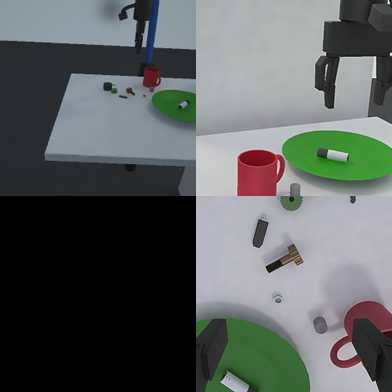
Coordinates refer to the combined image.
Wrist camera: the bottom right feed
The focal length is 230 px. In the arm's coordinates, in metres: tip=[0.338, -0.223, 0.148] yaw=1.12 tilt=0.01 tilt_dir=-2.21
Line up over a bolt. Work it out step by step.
Bolt: pixel (286, 259)
Spot straight below the gripper: (287, 262)
Offset right in the image: about -0.001 m
Offset up in the image: about 0.005 m
Image right, in the arm's axes = (cos(yaw), sin(yaw)) = (cos(1.12), sin(1.12)) = (0.436, 0.900)
Image up, in the arm's axes = (-sin(yaw), cos(yaw)) = (-0.900, 0.436)
Move = offset right * image right + offset up * image up = -0.001 * (0.436, 0.900) + 0.005 * (-0.900, 0.436) = (-0.005, 0.001) m
Target = tip + move = (0.338, -0.223) + (-0.005, 0.001) = (0.333, -0.222) m
Distance to move = sqrt((-0.005)^2 + 0.001^2) = 0.005 m
Already lined up (within 0.02 m)? 0.005 < 0.02, so yes
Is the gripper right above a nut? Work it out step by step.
Nut: pixel (278, 302)
Spot straight below the gripper: (287, 262)
Offset right in the image: about -0.014 m
Offset up in the image: about -0.063 m
Image right, in the arm's axes = (cos(yaw), sin(yaw)) = (cos(1.12), sin(1.12)) = (0.436, 0.900)
Image up, in the arm's axes = (-sin(yaw), cos(yaw)) = (-0.900, 0.436)
Move = offset right * image right + offset up * image up = -0.014 * (0.436, 0.900) + (-0.063) * (-0.900, 0.436) = (0.051, -0.040) m
Target = tip + move = (0.338, -0.223) + (0.051, -0.040) = (0.389, -0.263) m
Distance to move = sqrt(0.051^2 + (-0.040)^2) = 0.065 m
Lined up (within 0.02 m)? 0.065 >= 0.02, so no
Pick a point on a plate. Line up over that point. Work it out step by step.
Plate: pixel (253, 357)
Spot straight below the gripper: (287, 262)
Offset right in the image: about -0.058 m
Offset up in the image: about -0.163 m
Image right, in the arm's axes = (cos(yaw), sin(yaw)) = (cos(1.12), sin(1.12)) = (0.436, 0.900)
Image up, in the arm's axes = (-sin(yaw), cos(yaw)) = (-0.900, 0.436)
Move = offset right * image right + offset up * image up = -0.058 * (0.436, 0.900) + (-0.163) * (-0.900, 0.436) = (0.121, -0.123) m
Target = tip + move = (0.338, -0.223) + (0.121, -0.123) = (0.459, -0.346) m
Distance to move = sqrt(0.121^2 + (-0.123)^2) = 0.173 m
Already lined up (within 0.02 m)? 0.173 >= 0.02, so no
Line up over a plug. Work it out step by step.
Plug: pixel (260, 231)
Spot straight below the gripper: (287, 262)
Offset right in the image: about -0.036 m
Offset up in the image: about 0.040 m
Image right, in the arm's axes = (cos(yaw), sin(yaw)) = (cos(1.12), sin(1.12)) = (0.436, 0.900)
Image up, in the arm's axes = (-sin(yaw), cos(yaw)) = (-0.900, 0.436)
Move = offset right * image right + offset up * image up = -0.036 * (0.436, 0.900) + 0.040 * (-0.900, 0.436) = (-0.052, -0.015) m
Target = tip + move = (0.338, -0.223) + (-0.052, -0.015) = (0.286, -0.238) m
Distance to move = sqrt((-0.052)^2 + (-0.015)^2) = 0.054 m
Already lined up (within 0.02 m)? 0.054 >= 0.02, so no
